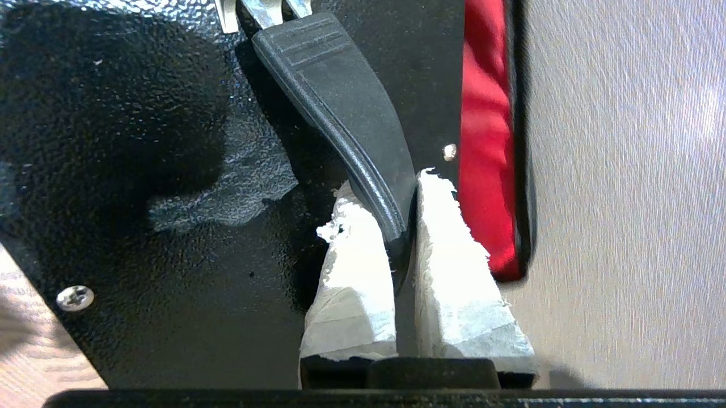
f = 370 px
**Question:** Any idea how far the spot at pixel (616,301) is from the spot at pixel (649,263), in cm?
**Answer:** Roughly 4.2 centimeters.

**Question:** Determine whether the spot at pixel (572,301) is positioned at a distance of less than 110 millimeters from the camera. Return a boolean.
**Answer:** false

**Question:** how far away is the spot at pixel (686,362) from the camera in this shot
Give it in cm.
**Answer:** 22.3 centimeters, roughly.

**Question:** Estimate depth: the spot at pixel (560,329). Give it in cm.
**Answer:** Maybe 28.8 centimeters.

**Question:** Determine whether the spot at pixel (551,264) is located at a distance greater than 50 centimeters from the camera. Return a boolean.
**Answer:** false

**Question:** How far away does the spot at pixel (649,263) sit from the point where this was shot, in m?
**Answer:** About 0.208 meters from the camera.

